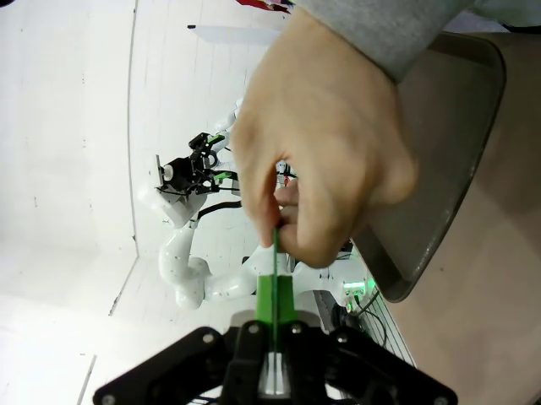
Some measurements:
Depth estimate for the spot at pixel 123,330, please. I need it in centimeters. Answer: 265.2 centimeters
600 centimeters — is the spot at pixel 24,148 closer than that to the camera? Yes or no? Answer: Yes
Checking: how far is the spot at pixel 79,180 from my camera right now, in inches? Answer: 122.4 inches
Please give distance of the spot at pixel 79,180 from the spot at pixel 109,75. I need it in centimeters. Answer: 130.2 centimeters
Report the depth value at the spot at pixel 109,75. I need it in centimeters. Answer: 263.5 centimeters
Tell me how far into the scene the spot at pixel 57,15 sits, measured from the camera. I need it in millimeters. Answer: 2212 millimeters
